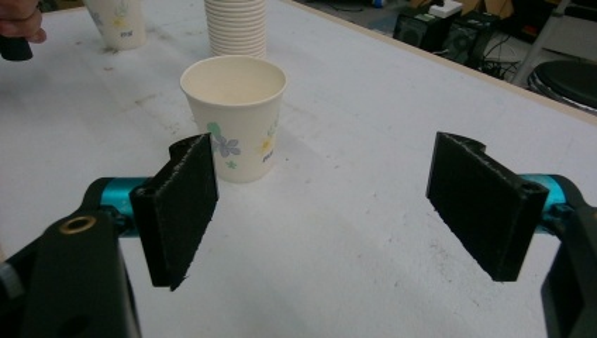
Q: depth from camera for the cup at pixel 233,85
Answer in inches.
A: around 9.8 inches
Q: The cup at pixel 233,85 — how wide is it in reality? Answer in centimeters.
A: around 6.5 centimeters
